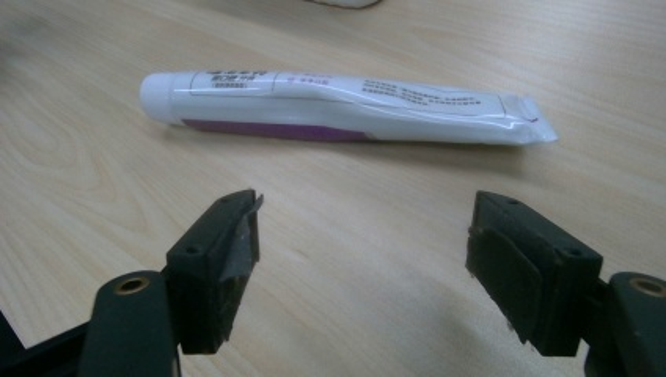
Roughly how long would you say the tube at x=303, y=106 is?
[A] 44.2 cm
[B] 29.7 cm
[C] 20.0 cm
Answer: C
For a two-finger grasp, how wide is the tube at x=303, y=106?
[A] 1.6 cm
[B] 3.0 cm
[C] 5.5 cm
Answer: B
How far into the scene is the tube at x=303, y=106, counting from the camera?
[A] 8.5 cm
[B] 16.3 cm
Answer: B
